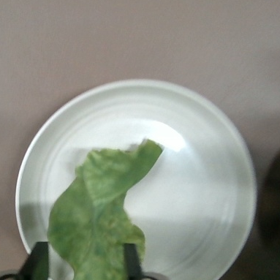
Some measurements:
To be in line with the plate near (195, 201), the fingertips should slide 9.2 centimeters to the right.
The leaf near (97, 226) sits 3.6 centimeters from the gripper's fingertips.
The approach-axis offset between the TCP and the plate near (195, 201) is 8.9 centimeters.
